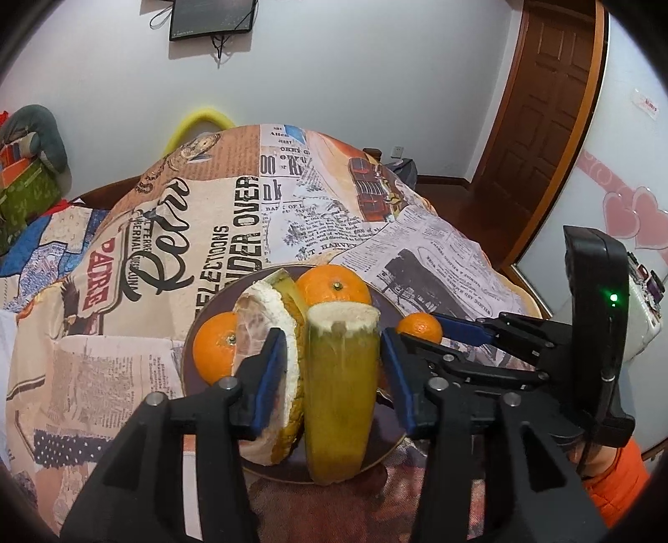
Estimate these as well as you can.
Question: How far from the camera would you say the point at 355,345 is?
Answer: Roughly 10.7 cm from the viewpoint.

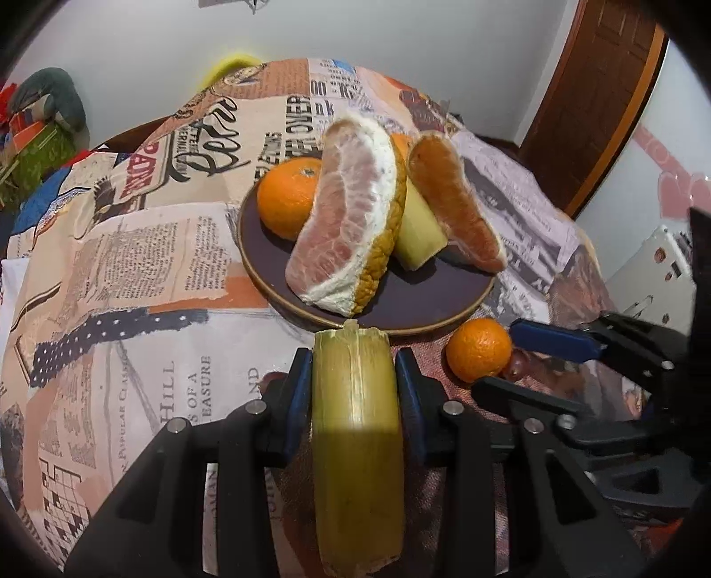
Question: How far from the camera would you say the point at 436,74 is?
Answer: Roughly 124.0 cm from the viewpoint.

